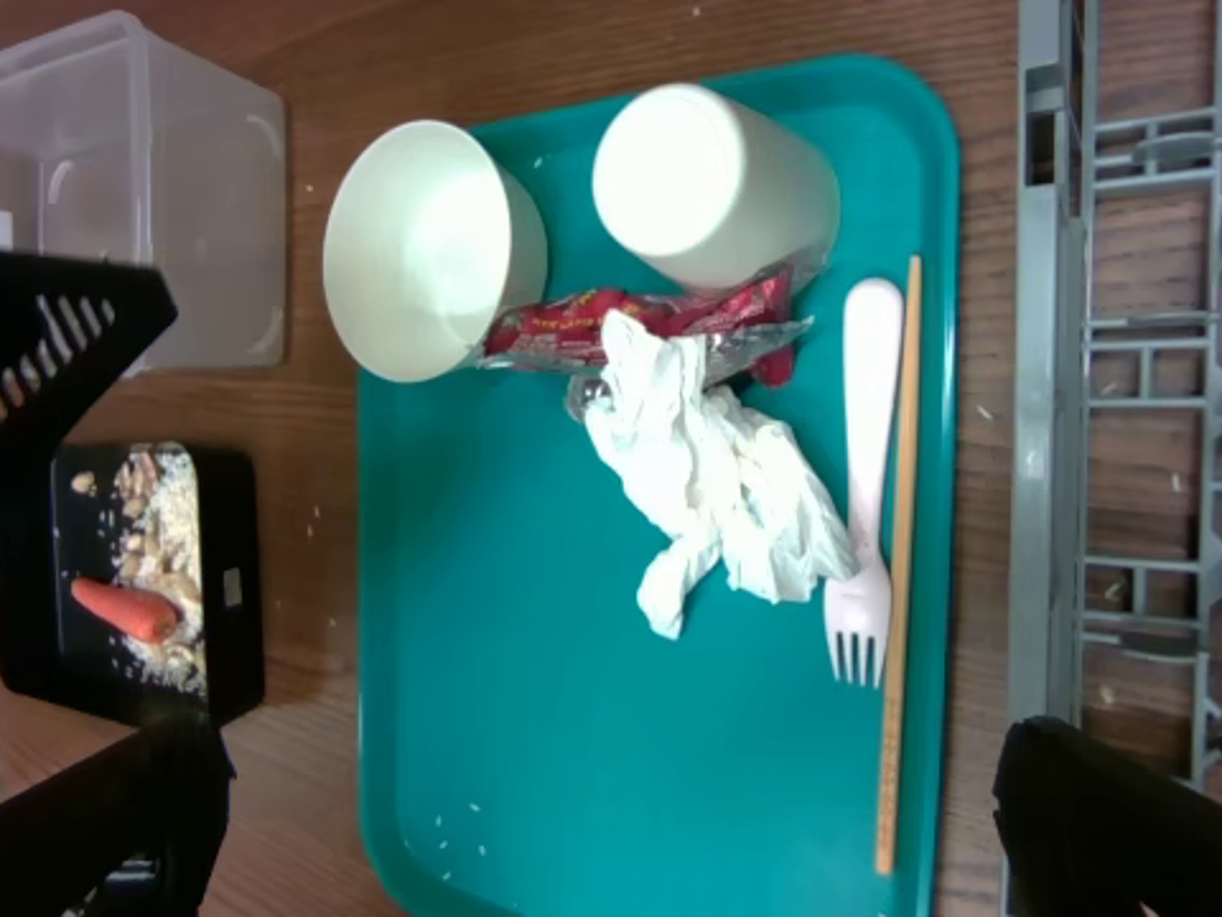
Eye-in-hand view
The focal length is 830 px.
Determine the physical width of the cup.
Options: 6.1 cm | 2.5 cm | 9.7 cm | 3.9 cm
6.1 cm
